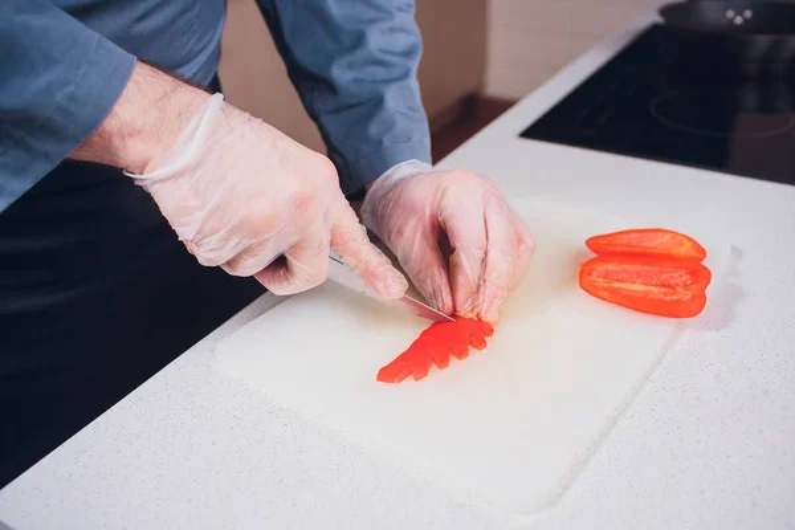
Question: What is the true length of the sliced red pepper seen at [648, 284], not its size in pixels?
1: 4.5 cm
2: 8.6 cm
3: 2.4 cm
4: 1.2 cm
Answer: 2

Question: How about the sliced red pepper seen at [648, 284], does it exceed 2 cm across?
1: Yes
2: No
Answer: 1

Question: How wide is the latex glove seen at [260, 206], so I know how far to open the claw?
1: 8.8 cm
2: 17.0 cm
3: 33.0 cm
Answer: 1

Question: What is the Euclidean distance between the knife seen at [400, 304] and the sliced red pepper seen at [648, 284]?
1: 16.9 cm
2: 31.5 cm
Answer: 1

